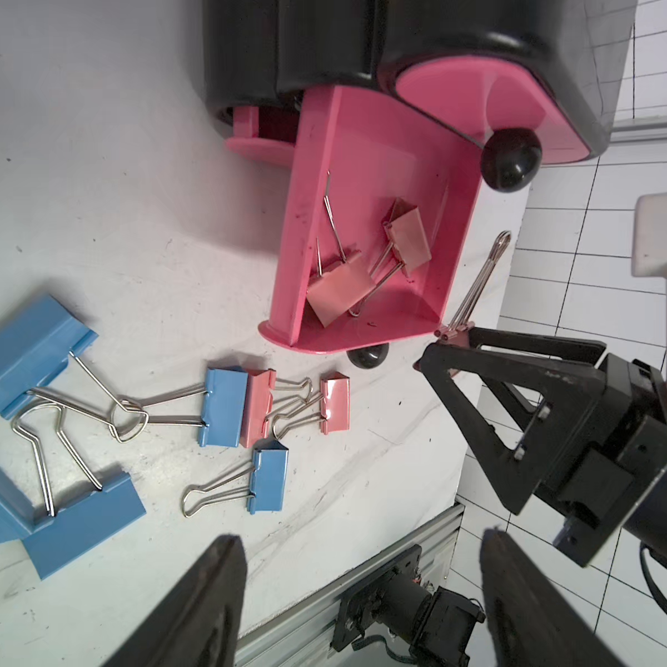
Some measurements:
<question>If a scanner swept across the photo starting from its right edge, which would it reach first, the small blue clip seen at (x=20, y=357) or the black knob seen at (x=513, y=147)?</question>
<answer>The black knob</answer>
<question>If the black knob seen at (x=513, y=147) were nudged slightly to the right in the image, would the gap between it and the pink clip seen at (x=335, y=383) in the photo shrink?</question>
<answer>No</answer>
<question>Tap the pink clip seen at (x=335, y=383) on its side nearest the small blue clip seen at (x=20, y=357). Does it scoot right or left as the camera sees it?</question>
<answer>Right</answer>
